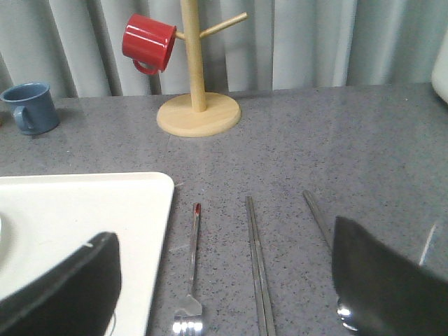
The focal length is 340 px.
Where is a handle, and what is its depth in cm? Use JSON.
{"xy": [19, 113], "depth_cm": 54.6}
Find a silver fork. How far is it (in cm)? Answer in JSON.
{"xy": [187, 323], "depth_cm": 30.5}
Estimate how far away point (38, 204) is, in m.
0.440
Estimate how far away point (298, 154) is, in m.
0.505
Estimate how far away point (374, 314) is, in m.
0.090
